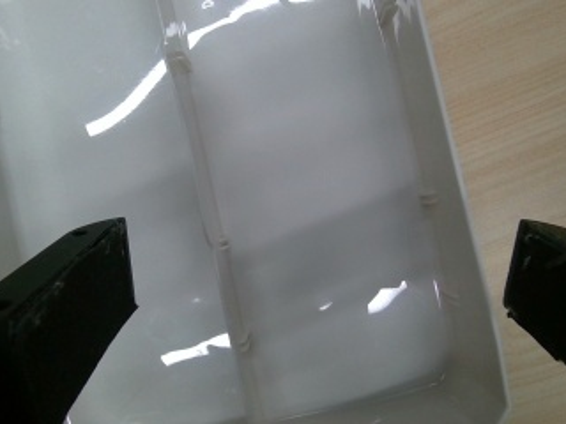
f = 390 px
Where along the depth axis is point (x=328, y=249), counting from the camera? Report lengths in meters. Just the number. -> 0.155
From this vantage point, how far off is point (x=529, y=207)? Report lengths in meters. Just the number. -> 0.151
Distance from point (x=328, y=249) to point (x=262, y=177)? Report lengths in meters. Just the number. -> 0.039
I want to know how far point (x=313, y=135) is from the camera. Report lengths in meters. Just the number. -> 0.155
